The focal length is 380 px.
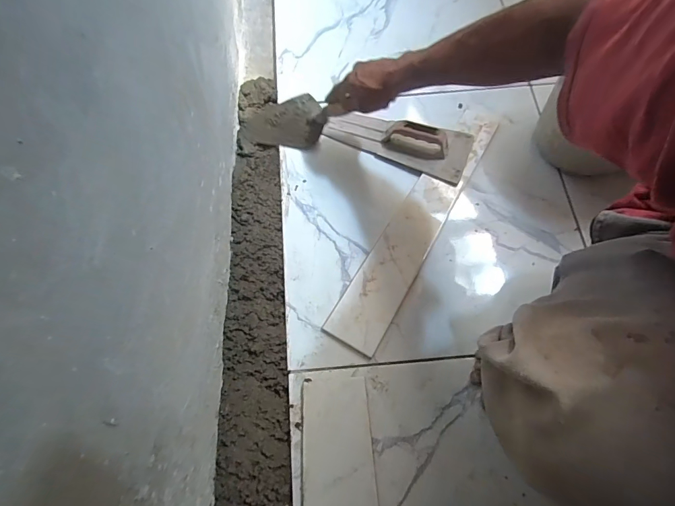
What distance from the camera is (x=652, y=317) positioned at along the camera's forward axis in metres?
0.24

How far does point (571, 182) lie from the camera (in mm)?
656

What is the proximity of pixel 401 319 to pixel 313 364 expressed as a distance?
0.15 m

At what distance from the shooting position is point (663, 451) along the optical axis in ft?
0.63

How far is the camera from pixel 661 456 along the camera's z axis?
192mm

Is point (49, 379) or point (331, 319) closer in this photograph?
point (49, 379)

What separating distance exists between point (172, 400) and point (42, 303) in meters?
0.20

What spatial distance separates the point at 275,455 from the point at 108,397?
0.33 meters

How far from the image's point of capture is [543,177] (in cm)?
66.8

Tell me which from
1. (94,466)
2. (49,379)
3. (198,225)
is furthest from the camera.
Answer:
(198,225)

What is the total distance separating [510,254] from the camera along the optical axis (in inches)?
24.67

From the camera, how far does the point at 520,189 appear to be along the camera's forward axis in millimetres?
668

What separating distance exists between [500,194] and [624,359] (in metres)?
0.49

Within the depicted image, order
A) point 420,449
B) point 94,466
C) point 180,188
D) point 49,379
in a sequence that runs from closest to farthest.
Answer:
point 49,379 → point 94,466 → point 180,188 → point 420,449

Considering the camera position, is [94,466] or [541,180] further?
[541,180]

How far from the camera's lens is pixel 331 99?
63.0 cm

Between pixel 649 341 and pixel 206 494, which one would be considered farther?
pixel 206 494

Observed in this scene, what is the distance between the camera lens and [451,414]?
542 millimetres

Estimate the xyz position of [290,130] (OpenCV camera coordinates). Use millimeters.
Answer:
(-88, -227, 703)

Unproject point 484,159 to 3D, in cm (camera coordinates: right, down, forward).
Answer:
(26.5, -16.9, 68.5)

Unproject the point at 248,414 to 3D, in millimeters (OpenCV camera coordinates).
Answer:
(-131, 236, 554)

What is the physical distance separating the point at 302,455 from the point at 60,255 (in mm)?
420

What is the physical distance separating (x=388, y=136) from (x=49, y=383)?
23.94 inches
